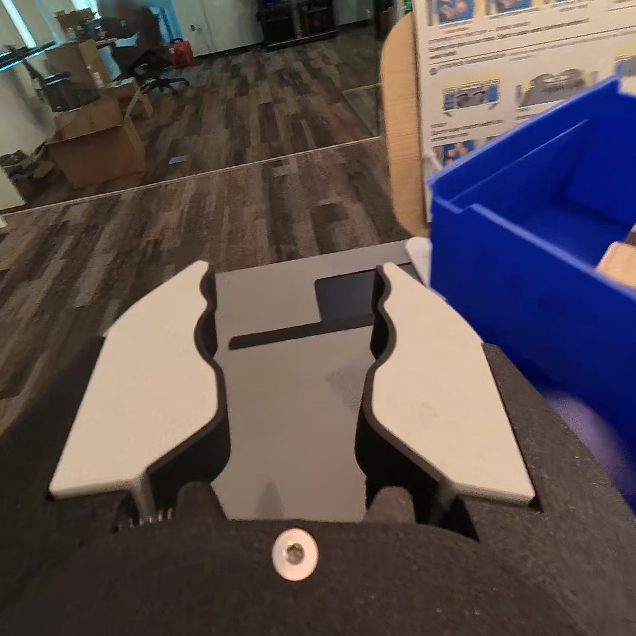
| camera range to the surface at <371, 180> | 91.0in. |
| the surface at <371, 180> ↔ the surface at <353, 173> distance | 6.3in. |
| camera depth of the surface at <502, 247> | 8.8in. |
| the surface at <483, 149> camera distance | 10.5in. |
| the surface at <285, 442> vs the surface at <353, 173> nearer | The surface at <285, 442>. |
